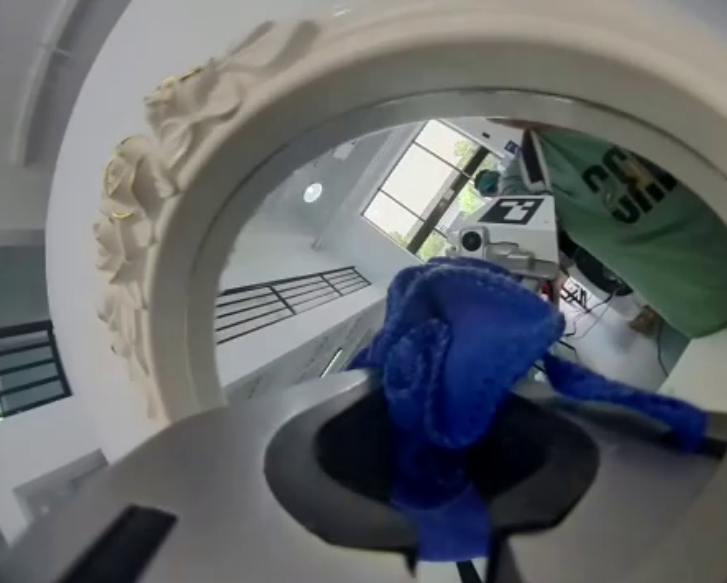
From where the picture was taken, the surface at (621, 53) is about 2.9 cm away.
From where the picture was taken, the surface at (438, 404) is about 8.5 cm away.
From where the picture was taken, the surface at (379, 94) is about 8.4 cm away.
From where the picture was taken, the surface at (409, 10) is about 5.3 cm away.
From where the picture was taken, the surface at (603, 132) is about 6.3 cm away.
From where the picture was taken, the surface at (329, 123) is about 10.3 cm away.
